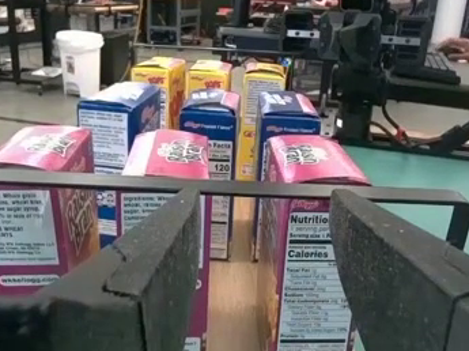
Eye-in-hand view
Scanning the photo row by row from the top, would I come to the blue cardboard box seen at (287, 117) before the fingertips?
Yes.
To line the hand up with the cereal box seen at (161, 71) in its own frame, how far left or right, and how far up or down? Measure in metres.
The gripper should go 0.081 m left and 0.044 m down.
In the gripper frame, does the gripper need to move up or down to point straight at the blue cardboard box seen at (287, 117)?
Move down.
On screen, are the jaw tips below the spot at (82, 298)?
No.
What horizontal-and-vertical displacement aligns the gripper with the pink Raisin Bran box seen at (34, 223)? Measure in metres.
Roughly 0.095 m left and 0.049 m down.
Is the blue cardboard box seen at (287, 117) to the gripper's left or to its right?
Easy: right.
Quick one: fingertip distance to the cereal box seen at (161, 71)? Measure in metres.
Approximately 0.375 m.
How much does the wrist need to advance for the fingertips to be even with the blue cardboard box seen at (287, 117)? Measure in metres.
Around 0.202 m to go.
